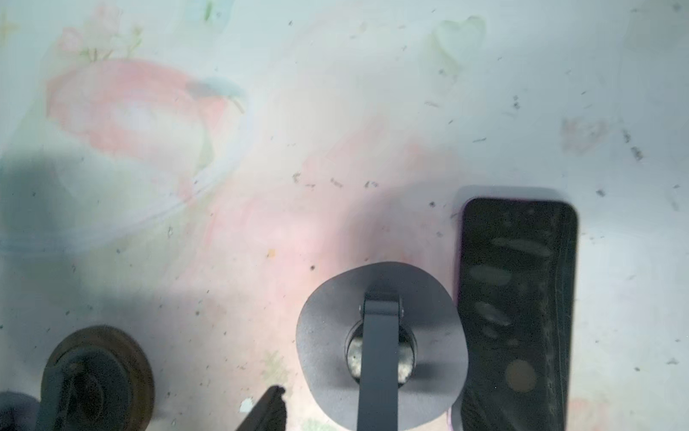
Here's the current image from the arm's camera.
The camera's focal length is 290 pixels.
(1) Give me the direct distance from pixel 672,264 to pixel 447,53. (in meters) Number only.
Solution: 0.194
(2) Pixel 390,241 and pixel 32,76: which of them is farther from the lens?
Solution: pixel 32,76
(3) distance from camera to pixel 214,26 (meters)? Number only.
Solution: 0.246
